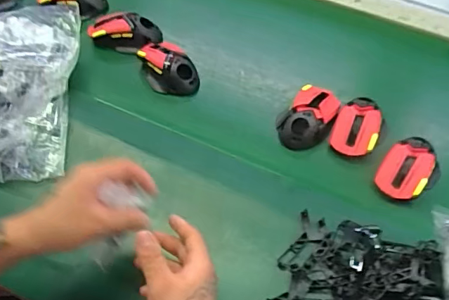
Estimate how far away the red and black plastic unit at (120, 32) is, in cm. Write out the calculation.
Edge pixels: (87, 33), (162, 33)
Real size ≈ 12.7 cm
Size in pixels = 162 − 87 = 75 px
Focal length ≈ 460 px
Distance from the camera = focal length × real size ÷ size in pixels = 460 × 12.7 ÷ 75 = 77.9 cm
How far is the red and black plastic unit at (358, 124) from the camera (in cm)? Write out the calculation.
Edge pixels: (356, 98), (356, 157)
Real size ≈ 8.9 cm
Size in pixels = 157 − 98 = 59 px
Distance from the camera = focal length × real size ÷ size in pixels = 460 × 8.9 ÷ 59 = 69.4 cm
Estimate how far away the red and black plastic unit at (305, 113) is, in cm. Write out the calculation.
Edge pixels: (329, 90), (287, 148)
Real size ≈ 10.8 cm
Size in pixels = √((329 − 287)² + (148 − 90)²) = 72 px
Distance from the camera = focal length × real size ÷ size in pixels = 460 × 10.8 ÷ 72 = 69.0 cm
